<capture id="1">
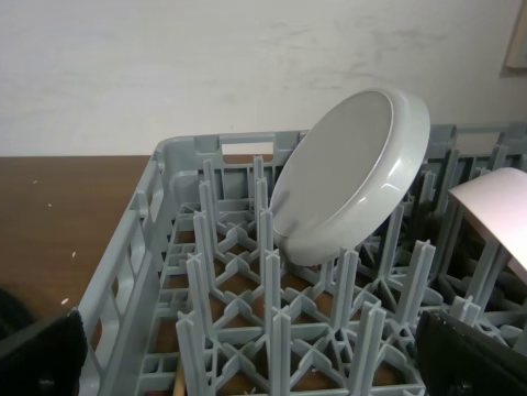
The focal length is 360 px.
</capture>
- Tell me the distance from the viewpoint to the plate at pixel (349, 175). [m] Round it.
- 0.28 m, roughly.
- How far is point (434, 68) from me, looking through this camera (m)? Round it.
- Around 0.55 m.
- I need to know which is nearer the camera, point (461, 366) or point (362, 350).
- I'd say point (461, 366).
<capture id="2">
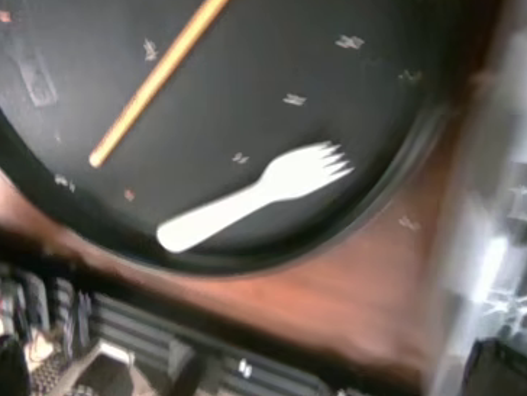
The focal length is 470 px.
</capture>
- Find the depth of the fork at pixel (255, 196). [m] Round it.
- Approximately 0.32 m.
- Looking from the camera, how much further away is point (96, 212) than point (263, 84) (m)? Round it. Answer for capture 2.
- Just about 0.09 m.
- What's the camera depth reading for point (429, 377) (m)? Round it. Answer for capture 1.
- Approximately 0.09 m.
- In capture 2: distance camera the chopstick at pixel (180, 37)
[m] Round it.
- The depth is 0.29 m.
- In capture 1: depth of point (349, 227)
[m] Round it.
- It's 0.26 m away.
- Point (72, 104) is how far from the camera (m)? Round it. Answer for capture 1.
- I'd estimate 0.59 m.
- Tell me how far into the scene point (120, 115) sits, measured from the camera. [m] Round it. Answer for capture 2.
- About 0.33 m.
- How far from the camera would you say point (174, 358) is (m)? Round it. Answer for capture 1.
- It's roughly 0.26 m from the lens.
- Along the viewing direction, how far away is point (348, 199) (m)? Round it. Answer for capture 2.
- 0.30 m, roughly.
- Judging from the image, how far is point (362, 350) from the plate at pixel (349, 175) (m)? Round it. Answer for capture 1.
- It's about 0.13 m.
